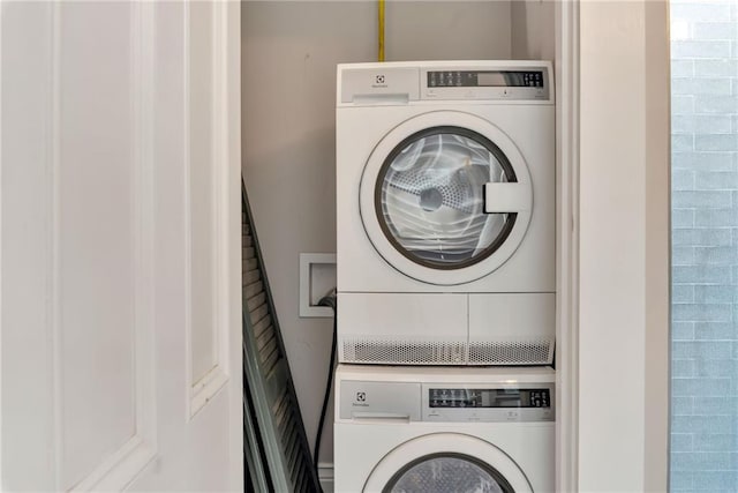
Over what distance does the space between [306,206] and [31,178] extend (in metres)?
1.56

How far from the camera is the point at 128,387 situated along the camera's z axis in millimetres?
486

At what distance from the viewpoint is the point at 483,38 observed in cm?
188

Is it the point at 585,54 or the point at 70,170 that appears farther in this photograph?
the point at 585,54

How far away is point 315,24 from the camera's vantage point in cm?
189

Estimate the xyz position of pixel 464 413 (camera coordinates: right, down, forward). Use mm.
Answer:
(238, 419, 1322)

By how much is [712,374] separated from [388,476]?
2.65 feet

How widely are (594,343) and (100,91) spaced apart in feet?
3.79

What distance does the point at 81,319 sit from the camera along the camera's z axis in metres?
0.41

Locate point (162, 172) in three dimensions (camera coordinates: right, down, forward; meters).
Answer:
(-0.22, -0.08, 0.56)

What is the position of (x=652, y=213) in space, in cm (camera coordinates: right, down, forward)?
(67, -8, 125)

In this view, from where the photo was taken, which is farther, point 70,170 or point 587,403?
point 587,403

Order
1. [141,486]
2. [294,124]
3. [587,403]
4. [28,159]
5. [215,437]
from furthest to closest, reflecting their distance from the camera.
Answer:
[294,124]
[587,403]
[215,437]
[141,486]
[28,159]

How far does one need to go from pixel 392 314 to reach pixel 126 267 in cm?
98

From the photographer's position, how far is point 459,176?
1.40 metres

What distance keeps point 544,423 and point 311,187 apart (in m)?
1.08

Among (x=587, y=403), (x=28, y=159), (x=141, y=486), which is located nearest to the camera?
(x=28, y=159)

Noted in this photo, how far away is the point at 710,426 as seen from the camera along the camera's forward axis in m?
1.24

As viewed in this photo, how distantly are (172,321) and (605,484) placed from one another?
1.11m

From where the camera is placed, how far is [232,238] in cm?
87

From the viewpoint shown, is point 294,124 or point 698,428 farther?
point 294,124

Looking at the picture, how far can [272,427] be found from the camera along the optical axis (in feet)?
4.50

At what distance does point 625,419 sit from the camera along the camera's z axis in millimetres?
1239
